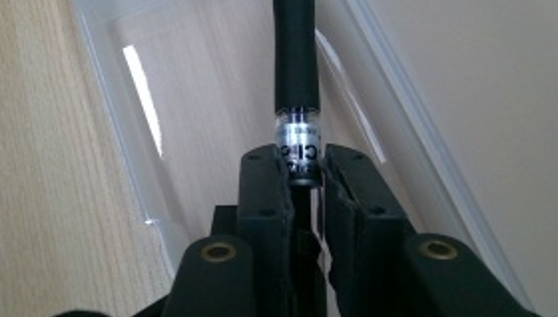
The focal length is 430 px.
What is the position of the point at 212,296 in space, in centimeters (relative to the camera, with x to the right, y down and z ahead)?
(-0.9, 1.9, 6.1)

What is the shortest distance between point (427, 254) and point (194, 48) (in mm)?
98

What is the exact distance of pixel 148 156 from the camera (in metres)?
0.130

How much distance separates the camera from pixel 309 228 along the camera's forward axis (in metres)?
0.097

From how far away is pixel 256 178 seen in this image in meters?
0.088

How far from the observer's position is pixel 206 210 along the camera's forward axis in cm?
12.5

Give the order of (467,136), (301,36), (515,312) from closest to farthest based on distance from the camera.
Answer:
(515,312)
(301,36)
(467,136)

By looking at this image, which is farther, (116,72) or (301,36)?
(116,72)

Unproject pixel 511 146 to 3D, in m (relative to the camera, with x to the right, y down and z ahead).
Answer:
(0.067, -0.003, 0.127)

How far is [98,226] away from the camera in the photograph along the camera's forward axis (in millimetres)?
126

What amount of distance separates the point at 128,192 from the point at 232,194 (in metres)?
0.031

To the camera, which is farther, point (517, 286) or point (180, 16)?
point (180, 16)

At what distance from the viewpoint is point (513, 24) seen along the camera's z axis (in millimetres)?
136

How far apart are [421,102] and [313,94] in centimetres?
4.5

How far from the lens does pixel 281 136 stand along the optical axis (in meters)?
0.100

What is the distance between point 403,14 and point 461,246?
0.089 m

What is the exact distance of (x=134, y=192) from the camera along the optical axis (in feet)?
0.418

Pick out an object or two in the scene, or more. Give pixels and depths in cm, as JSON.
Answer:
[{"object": "pen", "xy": [293, 38], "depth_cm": 10.4}]
